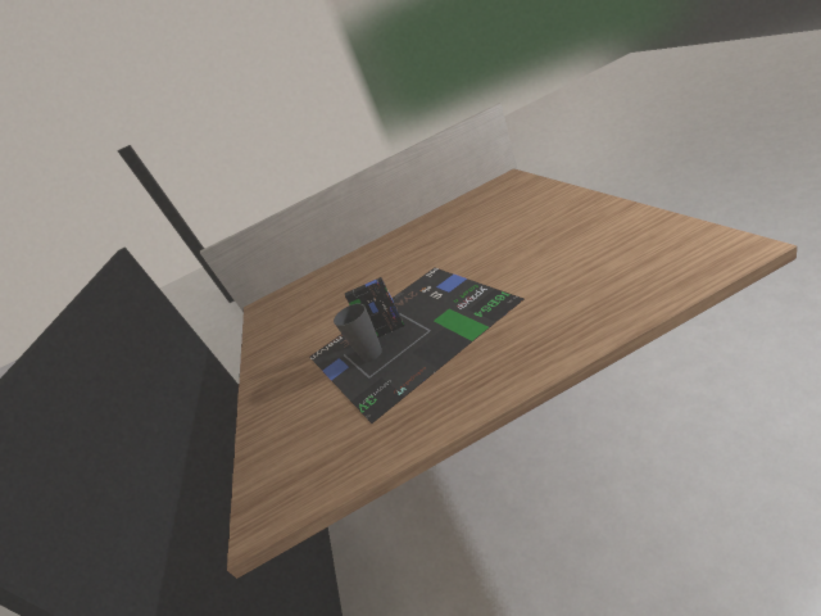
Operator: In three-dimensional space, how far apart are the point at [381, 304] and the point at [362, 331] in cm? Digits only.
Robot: 8.6
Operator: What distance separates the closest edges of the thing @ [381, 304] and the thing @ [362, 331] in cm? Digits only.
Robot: 1.3
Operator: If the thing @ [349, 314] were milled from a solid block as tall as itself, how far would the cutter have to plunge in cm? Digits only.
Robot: 9.7
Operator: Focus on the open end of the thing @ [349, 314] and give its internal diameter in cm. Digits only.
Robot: 6.2
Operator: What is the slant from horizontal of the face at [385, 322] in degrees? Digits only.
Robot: 90
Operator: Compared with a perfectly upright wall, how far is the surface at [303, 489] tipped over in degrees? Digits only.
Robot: 90
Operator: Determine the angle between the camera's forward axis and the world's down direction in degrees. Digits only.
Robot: 59
